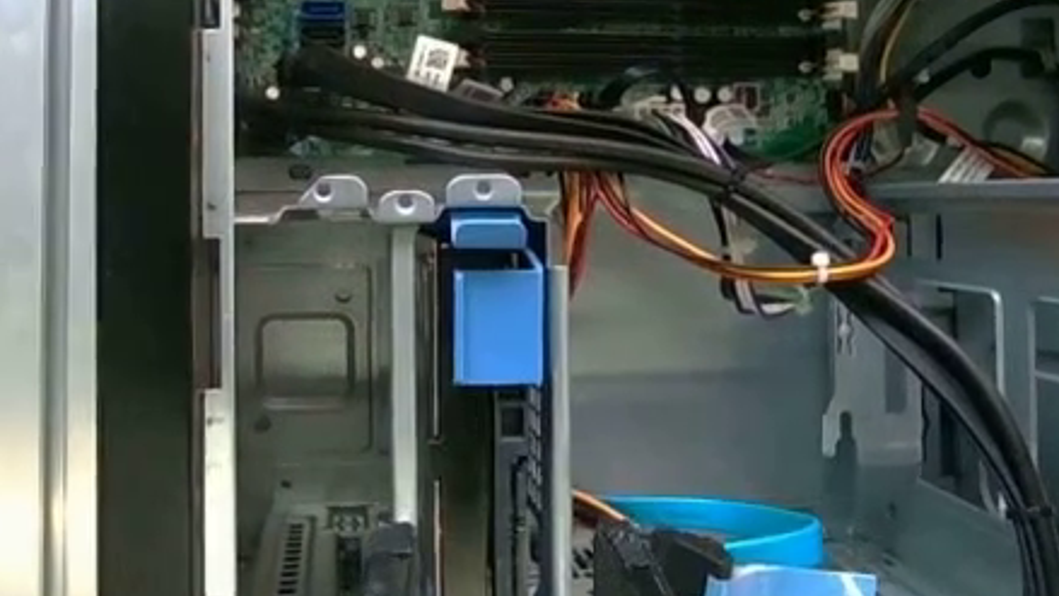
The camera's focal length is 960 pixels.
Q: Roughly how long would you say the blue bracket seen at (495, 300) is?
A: 1.6 inches or so.
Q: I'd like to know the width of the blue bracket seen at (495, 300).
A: It's about 0.8 inches across.
